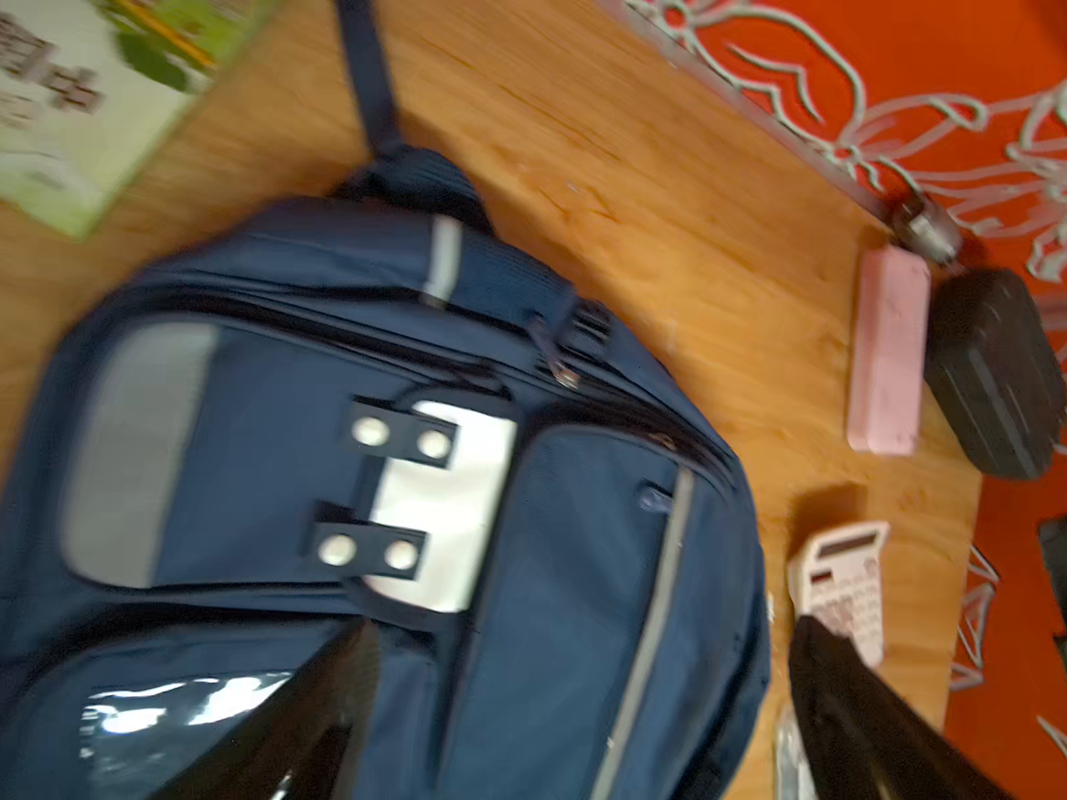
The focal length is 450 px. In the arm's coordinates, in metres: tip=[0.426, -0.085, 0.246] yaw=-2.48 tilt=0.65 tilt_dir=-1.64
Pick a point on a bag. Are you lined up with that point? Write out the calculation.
Bag: at (347, 426)
Going straight down, the gripper lands at: (430, 484)
Gap right in the image ≈ -0.042 m
Gap up in the image ≈ 0.033 m
Image right, in the arm's axes = (cos(yaw), sin(yaw)) = (cos(-2.48), sin(-2.48)) = (-0.789, -0.614)
Image up, in the arm's axes = (-sin(yaw), cos(yaw)) = (0.614, -0.789)
Move = gap right · image right + gap up · image up = -0.042 · (-0.789, -0.614) + 0.033 · (0.614, -0.789) = (0.053, 0.000) m
New position = tip + move = (0.426, -0.085) + (0.053, 0.000) = (0.479, -0.085) m
Distance to move = √(0.053² + 0.000²) = 0.053 m
Lined up (within 0.02 m)? 0.053 ≥ 0.02, so no
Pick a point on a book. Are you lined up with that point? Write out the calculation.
Book: at (67, 85)
Going straight down, the gripper lands at: (430, 484)
Gap right in the image ≈ -0.161 m
Gap up in the image ≈ 0.187 m
Image right, in the arm's axes = (cos(yaw), sin(yaw)) = (cos(-2.48), sin(-2.48)) = (-0.789, -0.614)
Image up, in the arm's axes = (-sin(yaw), cos(yaw)) = (0.614, -0.789)
Move = gap right · image right + gap up · image up = -0.161 · (-0.789, -0.614) + 0.187 · (0.614, -0.789) = (0.242, -0.049) m
New position = tip + move = (0.426, -0.085) + (0.242, -0.049) = (0.668, -0.134) m
Distance to move = √(0.242² + (-0.049)²) = 0.247 m
Lined up (within 0.02 m)? 0.247 ≥ 0.02, so no
